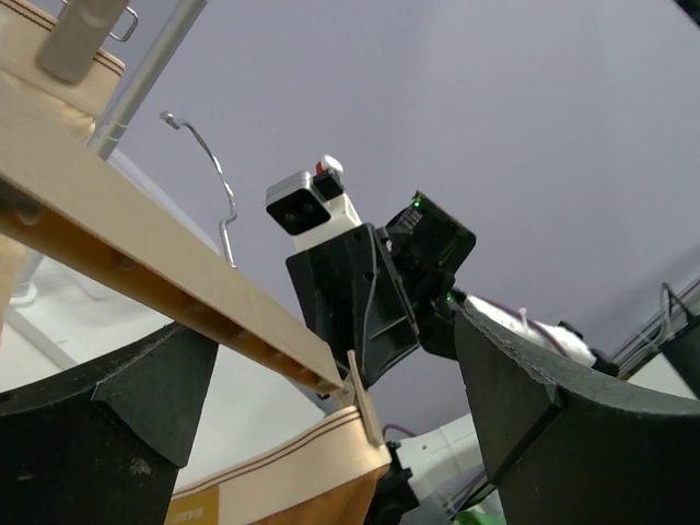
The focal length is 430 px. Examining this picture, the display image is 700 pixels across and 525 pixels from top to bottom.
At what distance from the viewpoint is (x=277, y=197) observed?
337mm

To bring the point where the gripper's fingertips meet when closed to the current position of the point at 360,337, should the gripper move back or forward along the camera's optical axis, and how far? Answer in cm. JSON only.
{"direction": "forward", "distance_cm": 12.7}

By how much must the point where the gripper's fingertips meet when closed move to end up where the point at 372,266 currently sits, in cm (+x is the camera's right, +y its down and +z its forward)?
(2.0, -1.8, 16.0)

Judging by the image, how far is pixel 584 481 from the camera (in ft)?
0.228

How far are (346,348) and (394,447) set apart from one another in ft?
1.075

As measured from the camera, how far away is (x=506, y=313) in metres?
0.489

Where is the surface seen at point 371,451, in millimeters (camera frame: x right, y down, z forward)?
(10, 103, 241)

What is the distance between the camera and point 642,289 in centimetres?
77.9

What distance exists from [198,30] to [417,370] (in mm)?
775

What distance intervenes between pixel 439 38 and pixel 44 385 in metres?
0.815

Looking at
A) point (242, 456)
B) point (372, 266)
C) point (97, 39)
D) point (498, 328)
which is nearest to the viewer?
point (498, 328)

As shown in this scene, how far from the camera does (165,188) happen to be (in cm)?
85.1

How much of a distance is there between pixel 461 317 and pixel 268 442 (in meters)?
0.594

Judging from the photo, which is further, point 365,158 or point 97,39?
point 365,158

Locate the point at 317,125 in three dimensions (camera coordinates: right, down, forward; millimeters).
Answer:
(-66, -267, 795)

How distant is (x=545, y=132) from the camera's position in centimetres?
75.2

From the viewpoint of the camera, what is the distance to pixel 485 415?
4.66 inches

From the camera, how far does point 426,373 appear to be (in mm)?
863

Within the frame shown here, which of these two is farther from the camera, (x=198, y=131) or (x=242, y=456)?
(x=198, y=131)

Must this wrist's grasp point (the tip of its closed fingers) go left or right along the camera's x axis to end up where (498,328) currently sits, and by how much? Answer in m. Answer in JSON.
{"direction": "right", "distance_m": 0.046}

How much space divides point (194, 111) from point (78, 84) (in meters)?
0.641

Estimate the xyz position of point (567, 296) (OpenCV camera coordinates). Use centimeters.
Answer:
(40.1, 5.3, 79.8)

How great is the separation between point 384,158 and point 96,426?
75.8 centimetres

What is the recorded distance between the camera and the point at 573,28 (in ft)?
2.355

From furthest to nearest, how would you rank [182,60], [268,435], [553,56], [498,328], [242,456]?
1. [182,60]
2. [553,56]
3. [268,435]
4. [242,456]
5. [498,328]

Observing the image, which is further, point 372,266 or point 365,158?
point 365,158

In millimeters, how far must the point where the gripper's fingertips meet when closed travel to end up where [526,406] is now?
74
